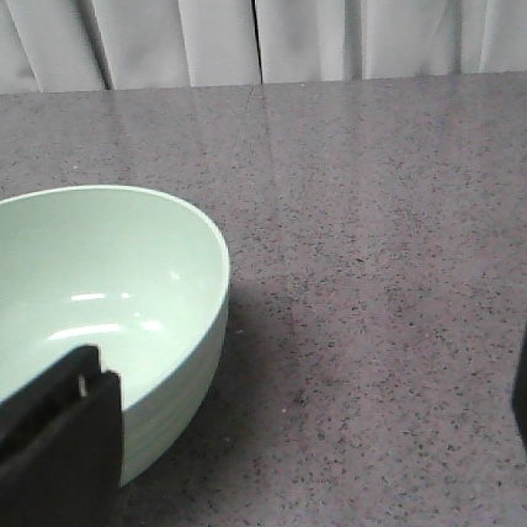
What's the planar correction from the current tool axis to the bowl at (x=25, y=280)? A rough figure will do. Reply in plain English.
It's 177 mm left and 99 mm down.
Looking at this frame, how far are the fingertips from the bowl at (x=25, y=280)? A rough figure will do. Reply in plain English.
317 mm from the fingertips.
